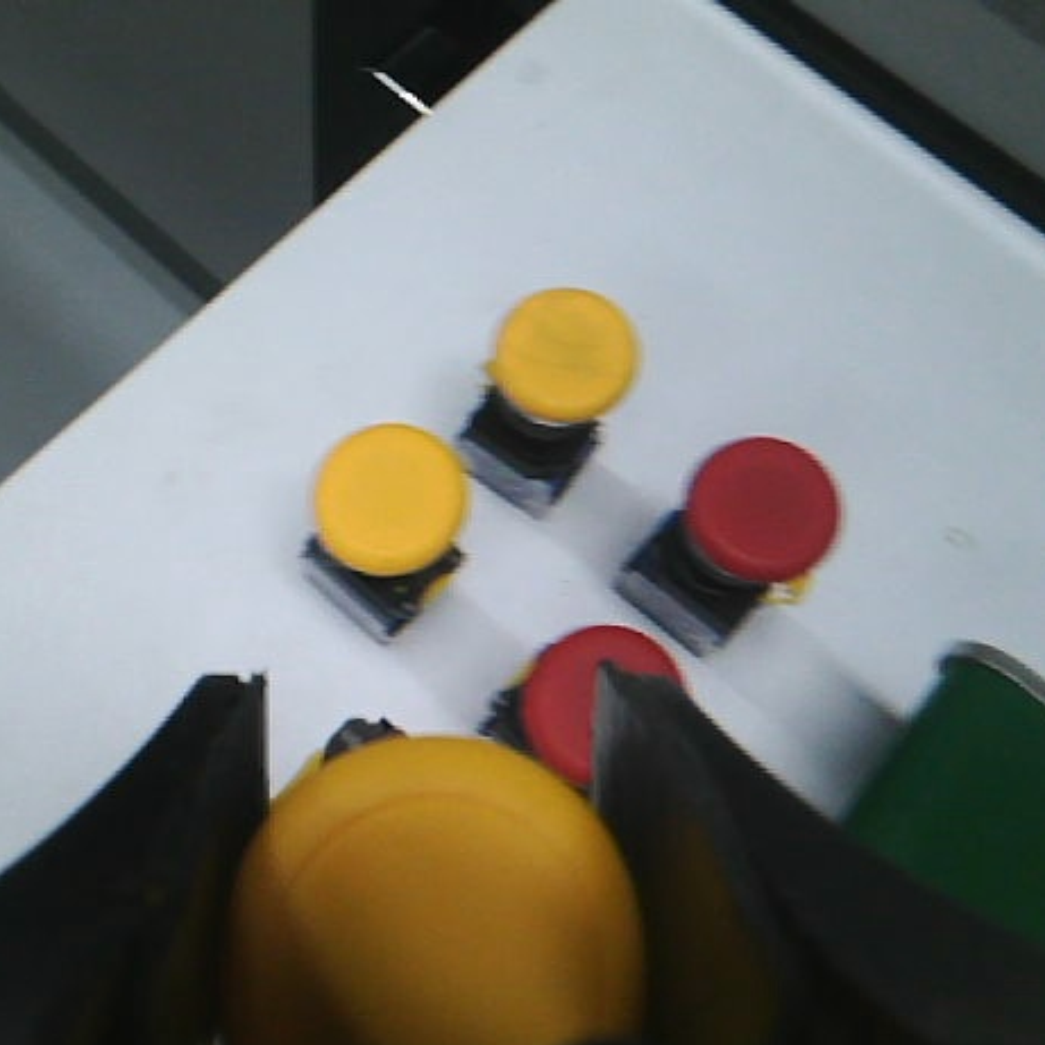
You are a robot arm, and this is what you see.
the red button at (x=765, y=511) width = 3.7 cm
